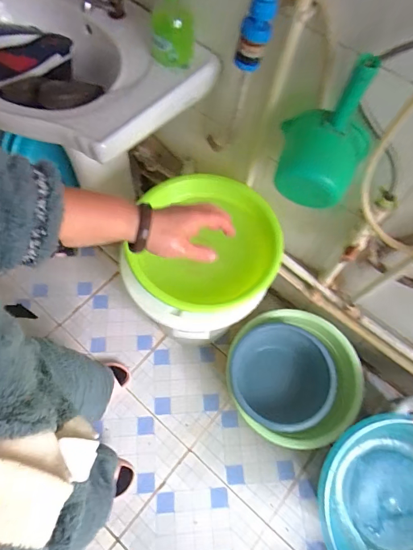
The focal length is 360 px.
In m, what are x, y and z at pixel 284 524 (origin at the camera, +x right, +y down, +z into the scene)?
(0.223, 0.714, 1.039)

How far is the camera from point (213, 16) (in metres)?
0.767

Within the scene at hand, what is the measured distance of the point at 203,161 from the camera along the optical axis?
3.542 ft

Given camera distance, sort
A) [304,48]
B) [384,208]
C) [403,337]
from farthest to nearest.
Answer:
[403,337]
[384,208]
[304,48]

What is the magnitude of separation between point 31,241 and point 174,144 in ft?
2.566

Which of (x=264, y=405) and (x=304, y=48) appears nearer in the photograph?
(x=304, y=48)

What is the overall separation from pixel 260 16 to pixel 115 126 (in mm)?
313

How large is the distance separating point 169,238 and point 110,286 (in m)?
0.943

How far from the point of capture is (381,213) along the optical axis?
71.1 cm

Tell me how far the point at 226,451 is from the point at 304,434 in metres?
0.257

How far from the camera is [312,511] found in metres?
1.052

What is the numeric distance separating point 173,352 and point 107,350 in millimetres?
219

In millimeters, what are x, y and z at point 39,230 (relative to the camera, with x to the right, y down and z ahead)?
(-162, -43, 354)

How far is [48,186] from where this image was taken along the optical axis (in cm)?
35.5

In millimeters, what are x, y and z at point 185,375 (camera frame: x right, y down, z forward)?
(-70, 333, 1200)

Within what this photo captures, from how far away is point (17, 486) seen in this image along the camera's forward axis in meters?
0.190

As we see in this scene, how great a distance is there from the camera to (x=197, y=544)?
1011 mm

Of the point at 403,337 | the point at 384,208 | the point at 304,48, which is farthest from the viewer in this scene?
the point at 403,337

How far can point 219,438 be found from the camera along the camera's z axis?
1.128 metres

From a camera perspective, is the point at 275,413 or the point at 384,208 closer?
the point at 384,208

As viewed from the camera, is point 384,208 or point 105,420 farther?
point 105,420

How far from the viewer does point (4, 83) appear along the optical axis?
711mm

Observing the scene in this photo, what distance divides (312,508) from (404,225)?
0.842m
